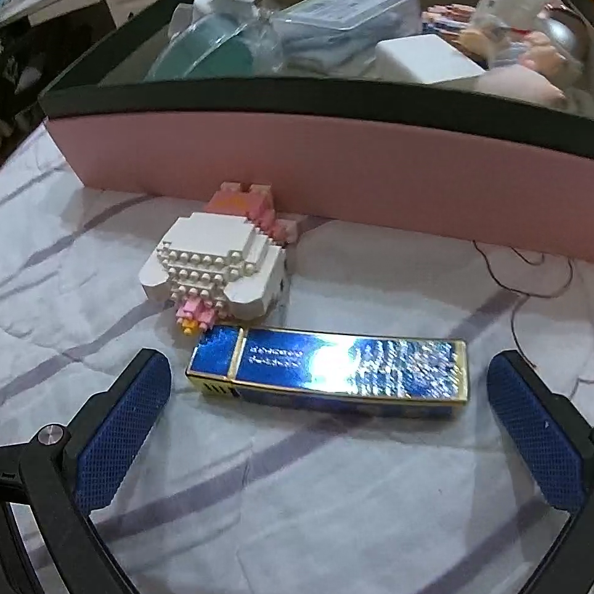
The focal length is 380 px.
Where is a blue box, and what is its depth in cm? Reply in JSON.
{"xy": [393, 376], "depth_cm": 9.6}
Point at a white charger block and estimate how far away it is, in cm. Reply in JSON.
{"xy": [413, 59], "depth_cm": 16.2}
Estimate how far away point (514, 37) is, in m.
0.145
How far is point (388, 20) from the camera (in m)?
0.189
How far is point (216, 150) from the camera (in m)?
0.128
